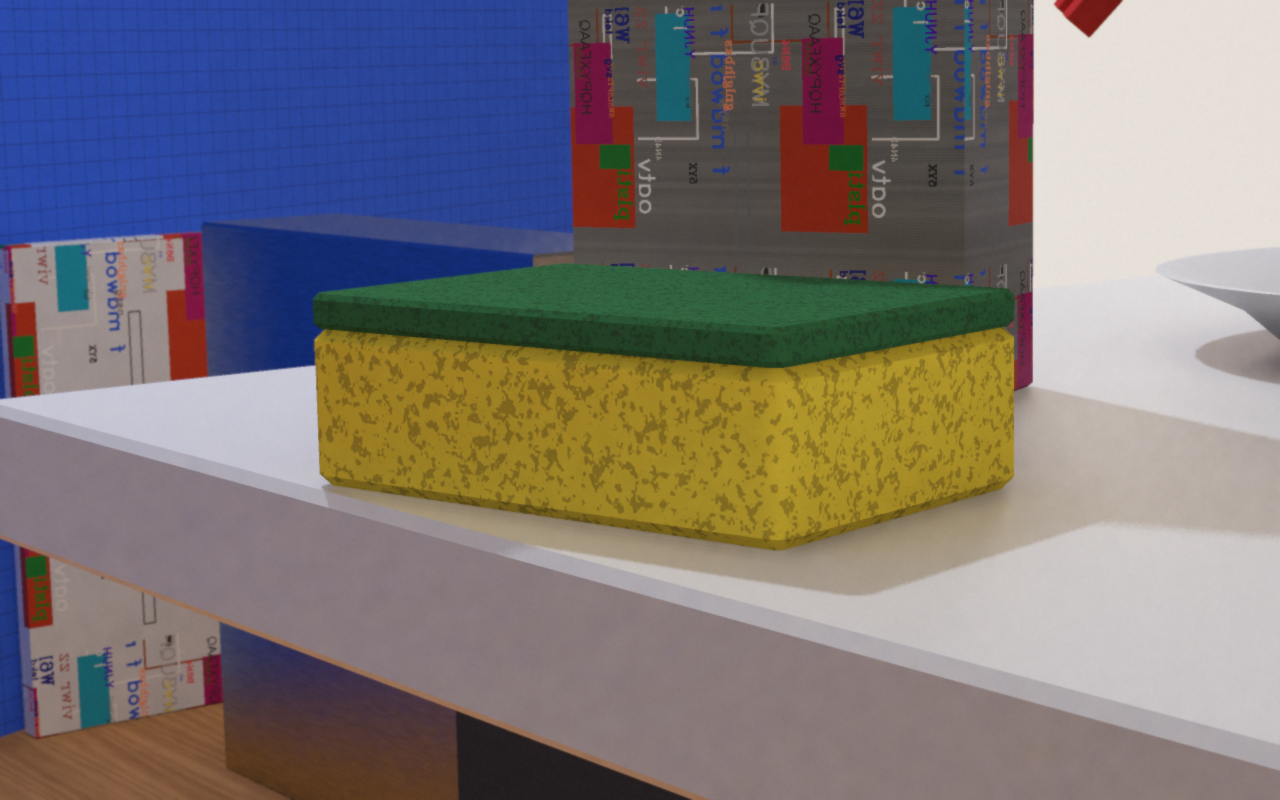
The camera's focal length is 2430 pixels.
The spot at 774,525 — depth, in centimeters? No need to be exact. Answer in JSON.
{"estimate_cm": 35}
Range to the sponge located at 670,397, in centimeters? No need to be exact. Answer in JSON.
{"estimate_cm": 36}
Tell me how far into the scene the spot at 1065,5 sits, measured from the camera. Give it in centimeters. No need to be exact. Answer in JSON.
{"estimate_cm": 118}
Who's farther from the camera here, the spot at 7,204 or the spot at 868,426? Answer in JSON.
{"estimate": "spot at 7,204"}
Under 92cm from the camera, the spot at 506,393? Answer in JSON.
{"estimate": true}
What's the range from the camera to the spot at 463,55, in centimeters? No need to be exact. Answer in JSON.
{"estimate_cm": 448}
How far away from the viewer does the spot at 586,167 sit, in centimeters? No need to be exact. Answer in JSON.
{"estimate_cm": 52}
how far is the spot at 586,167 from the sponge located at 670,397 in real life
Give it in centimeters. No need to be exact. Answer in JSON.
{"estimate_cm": 17}
